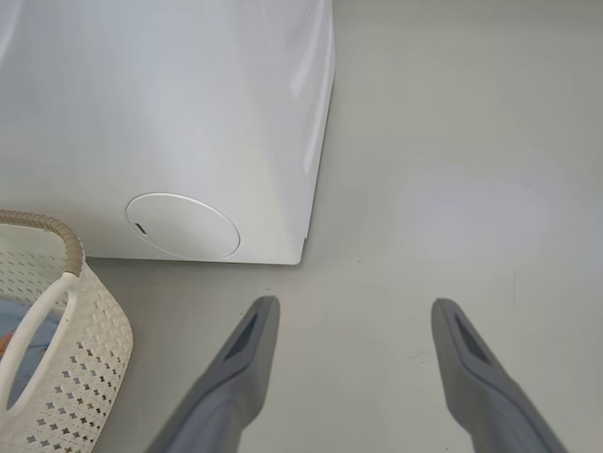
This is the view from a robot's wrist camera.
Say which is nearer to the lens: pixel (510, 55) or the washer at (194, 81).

the washer at (194, 81)

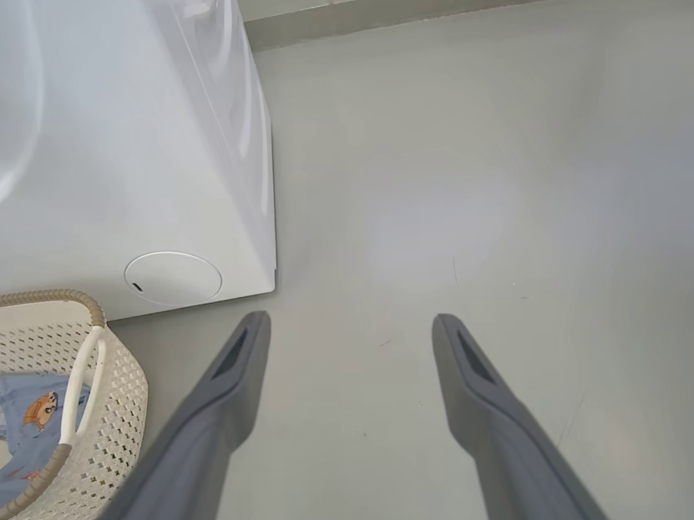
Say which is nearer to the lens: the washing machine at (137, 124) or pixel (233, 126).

the washing machine at (137, 124)

